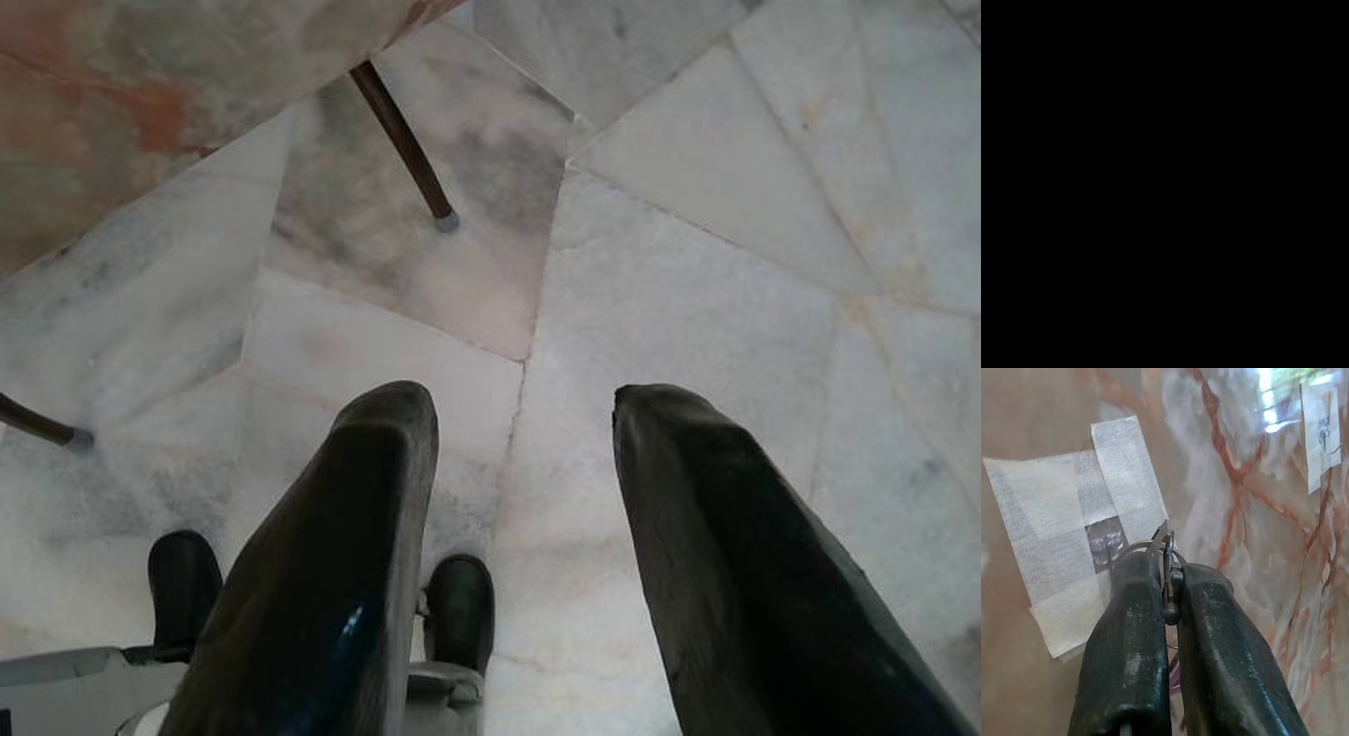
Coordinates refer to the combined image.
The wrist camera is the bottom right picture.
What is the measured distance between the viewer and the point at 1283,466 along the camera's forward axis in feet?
0.890

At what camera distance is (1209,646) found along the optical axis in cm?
6.1

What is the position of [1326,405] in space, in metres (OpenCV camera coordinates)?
(0.162, -0.148, 0.323)

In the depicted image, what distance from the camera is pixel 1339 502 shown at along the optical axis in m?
0.386

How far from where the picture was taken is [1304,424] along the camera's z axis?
0.959 ft

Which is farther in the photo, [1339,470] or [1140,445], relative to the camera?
[1339,470]

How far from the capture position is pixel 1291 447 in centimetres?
27.8

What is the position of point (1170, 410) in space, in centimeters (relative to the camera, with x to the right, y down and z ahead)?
(0.3, -7.7, 16.9)

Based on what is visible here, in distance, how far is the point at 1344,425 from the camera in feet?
1.200

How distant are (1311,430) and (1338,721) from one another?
0.450 meters

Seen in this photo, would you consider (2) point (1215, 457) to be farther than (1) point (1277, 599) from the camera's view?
No

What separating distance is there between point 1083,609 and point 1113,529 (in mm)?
41

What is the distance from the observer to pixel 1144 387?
15.5cm

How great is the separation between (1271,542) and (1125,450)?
0.547ft

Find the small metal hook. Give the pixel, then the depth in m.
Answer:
[1104,542], 0.148 m

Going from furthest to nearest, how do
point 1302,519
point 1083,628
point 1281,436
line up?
point 1302,519, point 1281,436, point 1083,628

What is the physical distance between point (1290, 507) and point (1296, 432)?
0.065m

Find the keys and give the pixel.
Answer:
(1162, 552)

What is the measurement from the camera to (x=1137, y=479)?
157mm
